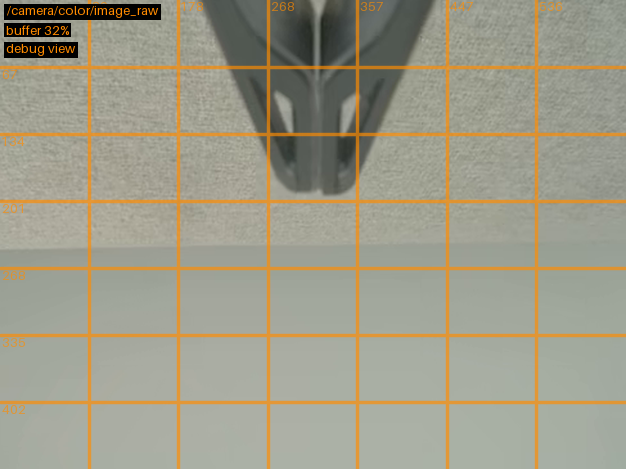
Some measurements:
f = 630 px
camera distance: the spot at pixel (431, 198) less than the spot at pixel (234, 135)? No.
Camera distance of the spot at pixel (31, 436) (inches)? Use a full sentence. The depth at the spot at pixel (31, 436) is 22.1 inches.
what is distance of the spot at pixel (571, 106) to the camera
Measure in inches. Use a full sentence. The camera is separated from the spot at pixel (571, 106) by 13.7 inches.
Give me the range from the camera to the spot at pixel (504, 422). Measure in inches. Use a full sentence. As far as I can tell, the spot at pixel (504, 422) is 26.1 inches from the camera.
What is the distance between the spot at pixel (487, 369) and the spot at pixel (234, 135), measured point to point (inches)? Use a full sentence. The actual distance between the spot at pixel (487, 369) and the spot at pixel (234, 135) is close to 18.6 inches.
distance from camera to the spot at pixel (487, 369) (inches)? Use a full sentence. The z-distance from the camera to the spot at pixel (487, 369) is 27.4 inches.
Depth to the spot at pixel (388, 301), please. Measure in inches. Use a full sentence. In this image, the depth of the spot at pixel (388, 301) is roughly 28.1 inches.
